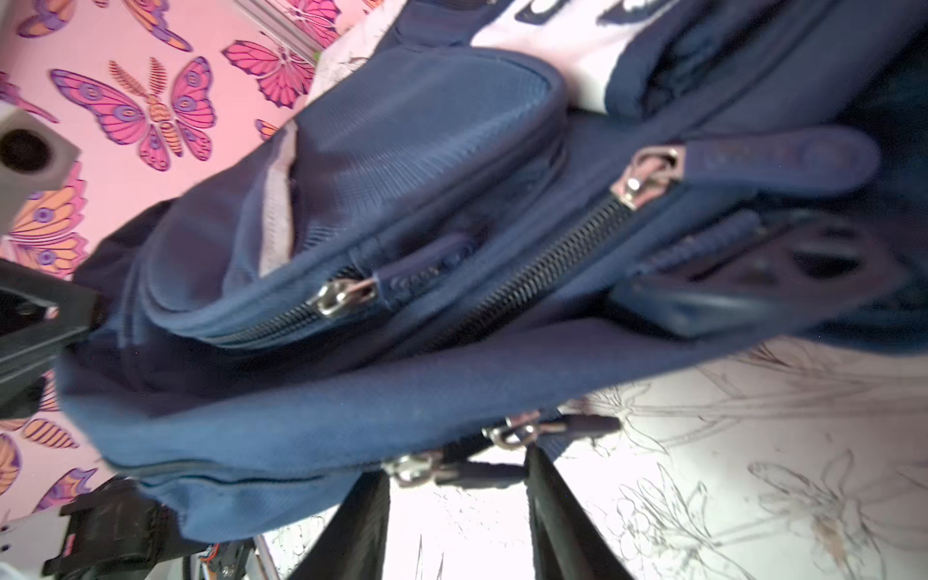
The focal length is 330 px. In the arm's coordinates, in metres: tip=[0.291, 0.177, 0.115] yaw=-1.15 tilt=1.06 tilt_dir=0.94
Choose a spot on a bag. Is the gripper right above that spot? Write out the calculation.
Bag: at (401, 252)
Where the gripper would land: (452, 468)
Error right in the picture ≈ 0.001 m
Error up in the picture ≈ 0.056 m
Picture right, in the arm's axes = (cos(yaw), sin(yaw)) = (cos(-1.15), sin(-1.15)) = (0.408, -0.913)
Picture up, in the arm's axes = (-sin(yaw), cos(yaw)) = (0.913, 0.408)
Move = error right × picture right + error up × picture up = 0.001 × (0.408, -0.913) + 0.056 × (0.913, 0.408) = (0.052, 0.022) m
Target = tip + move = (0.291, 0.177) + (0.052, 0.022) = (0.343, 0.199) m
Distance to move = √(0.052² + 0.022²) = 0.056 m
Lined up (within 0.02 m)? 0.056 ≥ 0.02, so no
